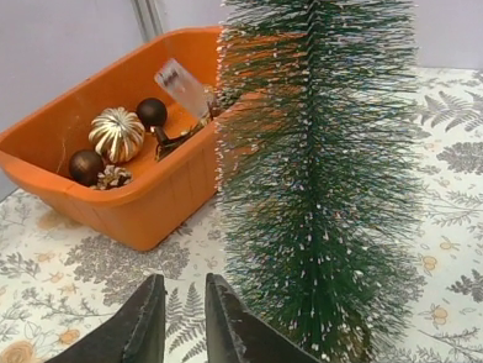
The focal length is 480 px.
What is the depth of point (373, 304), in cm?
31.6
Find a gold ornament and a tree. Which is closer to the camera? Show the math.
Gold ornament: at (117, 129), depth ≈ 64.2 cm
Tree: at (320, 189), depth ≈ 29.0 cm
Comparison: 29.0 < 64.2
Answer: tree
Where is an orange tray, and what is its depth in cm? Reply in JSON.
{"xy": [137, 214], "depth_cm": 47.4}
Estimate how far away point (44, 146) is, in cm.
64.4
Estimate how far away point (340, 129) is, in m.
0.27
